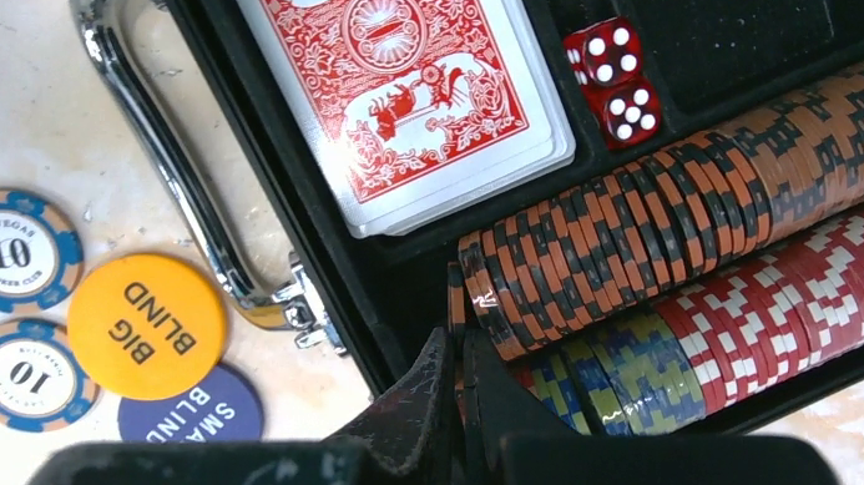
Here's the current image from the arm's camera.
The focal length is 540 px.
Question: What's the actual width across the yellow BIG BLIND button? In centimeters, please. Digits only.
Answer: 5.0

